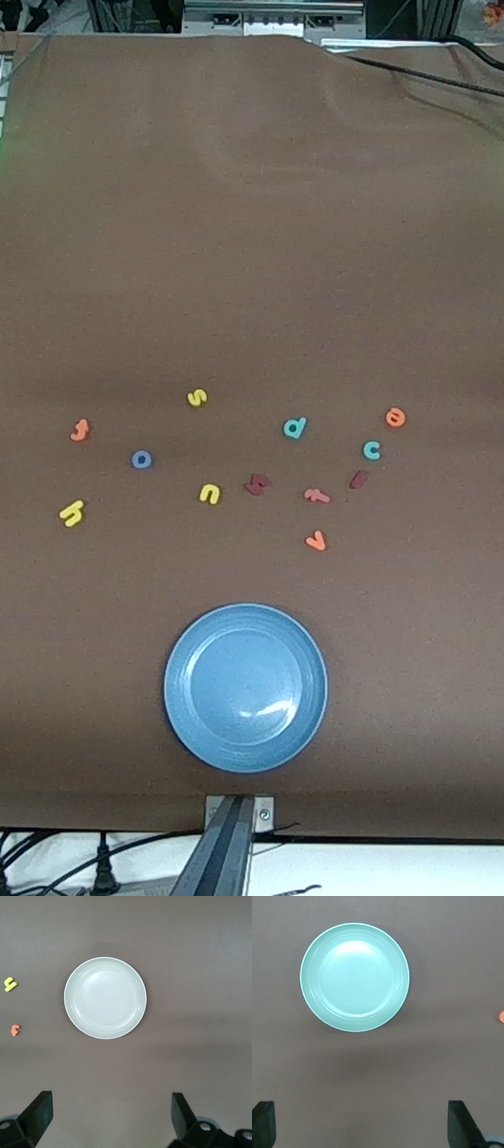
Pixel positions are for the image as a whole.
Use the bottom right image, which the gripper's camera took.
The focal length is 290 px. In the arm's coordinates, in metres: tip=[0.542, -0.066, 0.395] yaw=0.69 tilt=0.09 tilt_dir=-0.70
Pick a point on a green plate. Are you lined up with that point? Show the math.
Green plate: at (355, 978)
Where the gripper would land: (371, 992)
Gap right in the picture ≈ -0.030 m
Gap up in the picture ≈ 0.028 m
Picture right, in the arm's axes = (cos(yaw), sin(yaw)) = (cos(0.69), sin(0.69)) = (0.771, 0.637)
Picture up, in the arm's axes = (-sin(yaw), cos(yaw)) = (-0.637, 0.771)
Move = gap right * picture right + gap up * picture up = -0.030 * (0.771, 0.637) + 0.028 * (-0.637, 0.771) = (-0.041, 0.002) m
New position = tip + move = (0.542, -0.066) + (-0.041, 0.002) = (0.501, -0.064) m
Length of the move = sqrt((-0.041)^2 + 0.002^2) = 0.041 m
Lined up (within 0.02 m)? 0.041 >= 0.02, so no
